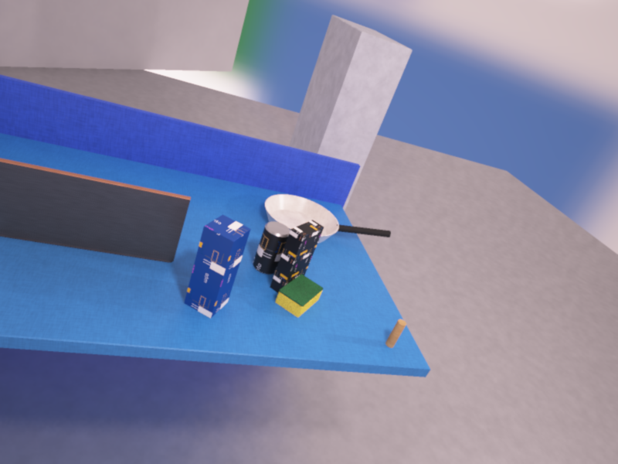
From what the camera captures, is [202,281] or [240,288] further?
[240,288]

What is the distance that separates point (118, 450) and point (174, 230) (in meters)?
0.846

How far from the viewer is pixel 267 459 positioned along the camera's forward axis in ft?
4.973

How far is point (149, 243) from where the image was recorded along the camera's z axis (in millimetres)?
988

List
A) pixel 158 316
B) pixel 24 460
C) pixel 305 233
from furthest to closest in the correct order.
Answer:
pixel 24 460, pixel 305 233, pixel 158 316

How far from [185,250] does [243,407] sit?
0.817 metres

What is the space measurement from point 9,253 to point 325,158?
3.175 feet

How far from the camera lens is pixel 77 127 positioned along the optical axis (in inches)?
52.32

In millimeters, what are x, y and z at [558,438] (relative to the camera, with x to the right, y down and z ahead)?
(1156, 953, 2086)

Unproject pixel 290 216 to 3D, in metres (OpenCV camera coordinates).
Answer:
(-0.058, -0.048, 1.440)

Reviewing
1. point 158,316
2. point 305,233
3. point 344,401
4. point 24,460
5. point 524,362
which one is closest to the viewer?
point 158,316

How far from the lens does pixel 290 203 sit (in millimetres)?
1480

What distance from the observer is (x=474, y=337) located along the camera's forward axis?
2.570 m

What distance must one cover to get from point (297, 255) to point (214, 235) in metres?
0.236

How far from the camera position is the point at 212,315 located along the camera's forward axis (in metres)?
0.934

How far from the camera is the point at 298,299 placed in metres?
1.025

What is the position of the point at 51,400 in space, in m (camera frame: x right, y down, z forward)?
(-0.824, 0.540, 1.441)

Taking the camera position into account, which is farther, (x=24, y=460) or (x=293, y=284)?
(x=24, y=460)

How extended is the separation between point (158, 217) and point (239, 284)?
25.5 centimetres

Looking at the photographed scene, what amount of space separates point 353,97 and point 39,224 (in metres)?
1.711

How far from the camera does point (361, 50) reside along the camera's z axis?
2.172 m

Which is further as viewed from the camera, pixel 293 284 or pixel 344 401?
pixel 344 401

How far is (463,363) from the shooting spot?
2.327 metres
